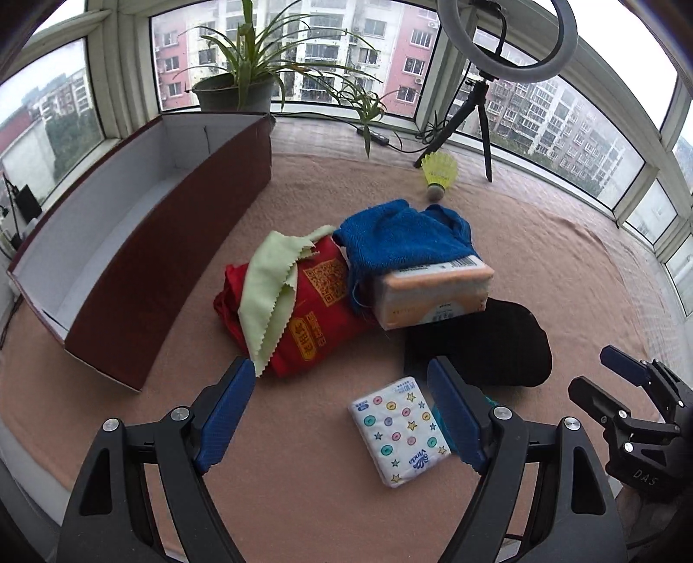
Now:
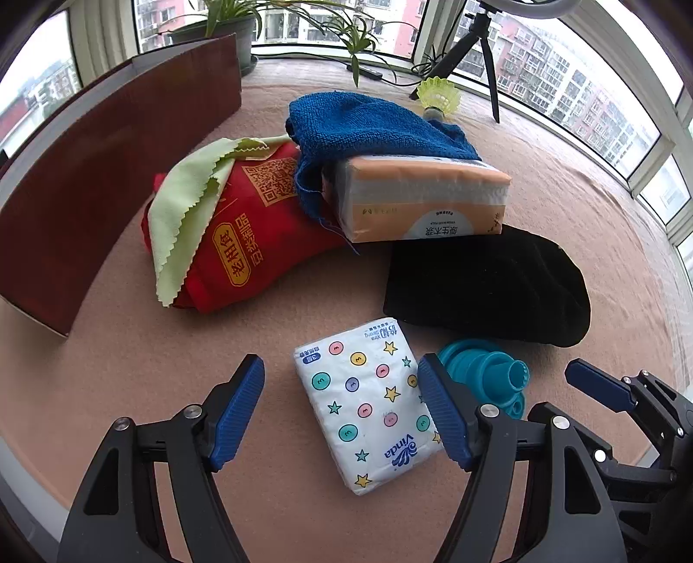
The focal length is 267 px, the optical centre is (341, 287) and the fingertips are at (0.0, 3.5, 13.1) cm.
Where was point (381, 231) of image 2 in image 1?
[404, 322]
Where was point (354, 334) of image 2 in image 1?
[388, 390]
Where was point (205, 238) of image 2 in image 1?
[286, 330]
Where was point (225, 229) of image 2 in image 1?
[299, 322]
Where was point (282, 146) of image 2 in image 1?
[322, 239]
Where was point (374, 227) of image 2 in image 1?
[400, 320]
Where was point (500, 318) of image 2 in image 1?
[482, 372]
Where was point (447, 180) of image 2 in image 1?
[448, 284]
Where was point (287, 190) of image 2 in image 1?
[339, 292]
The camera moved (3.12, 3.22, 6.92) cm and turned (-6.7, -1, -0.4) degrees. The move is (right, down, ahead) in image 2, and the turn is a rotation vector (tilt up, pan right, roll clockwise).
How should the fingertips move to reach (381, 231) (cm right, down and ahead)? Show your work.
Same point in image 1: (404, 322)
Lens distortion: small
Corrected for the turn = (404, 322) rotated by (6.7, 1, 0.4) degrees = (408, 291)
Shift in y = 291 - 231 = 60 px
Pixels from centre = 291 - 287 = 4 px
Depth = (focal length * move down - pixels from centre * move ahead) / shift = (267 * 3.22 - 4 * 6.92) / 60 = (859.74 - 27.68) / 60 = 832.06 / 60 = 13.9 cm
Right of the camera = (x - centre x) * depth / focal length = (381 - 341) * 13.9 / 267 = 2.1 cm
Down from the camera = (y - centre y) * depth / focal length = (231 - 287) * 13.9 / 267 = -2.9 cm
Offset = (right, down, depth) - fingertips = (2.1, -2.9, 13.9) - (0.0, 3.5, 13.1) = (2.1, -6.4, 0.8) cm
If I closed now, would that point be between the fingertips? no
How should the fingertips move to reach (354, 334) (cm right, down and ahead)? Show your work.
Same point in image 1: (388, 390)
Lens distortion: too large to triangulate
Estimated depth ~ 12.0 cm
Right of the camera = (x - centre x) * depth / focal length = (354 - 341) * 12.0 / 267 = 0.6 cm
Down from the camera = (y - centre y) * depth / focal length = (334 - 287) * 12.0 / 267 = 2.1 cm
Offset = (right, down, depth) - fingertips = (0.6, 2.1, 12.0) - (0.0, 3.5, 13.1) = (0.6, -1.4, -1.1) cm
If I closed now, would that point be between the fingertips? maybe
